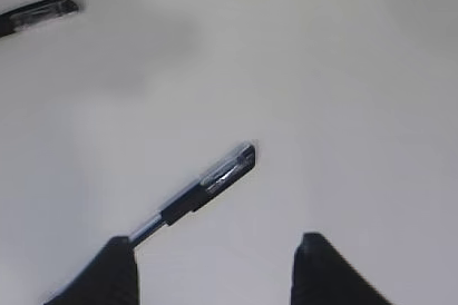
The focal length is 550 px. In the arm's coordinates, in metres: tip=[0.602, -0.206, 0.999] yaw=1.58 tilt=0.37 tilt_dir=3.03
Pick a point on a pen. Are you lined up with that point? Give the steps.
Pen: pixel (31, 15)
Going straight down, the gripper lands at: (191, 158)
Offset right in the picture ≈ -0.093 m
Offset up in the picture ≈ 0.086 m
Picture right, in the arm's axes = (cos(yaw), sin(yaw)) = (cos(1.58), sin(1.58)) = (-0.009, 1.000)
Picture up, in the arm's axes = (-sin(yaw), cos(yaw)) = (-1.000, -0.009)
Move = offset right * picture right + offset up * picture up = -0.093 * (-0.009, 1.000) + 0.086 * (-1.000, -0.009) = (-0.085, -0.094) m
New position = tip + move = (0.602, -0.206) + (-0.085, -0.094) = (0.517, -0.300) m
Distance to move = sqrt((-0.085)^2 + (-0.094)^2) = 0.127 m
Lined up (within 0.02 m)? 0.127 >= 0.02, so no
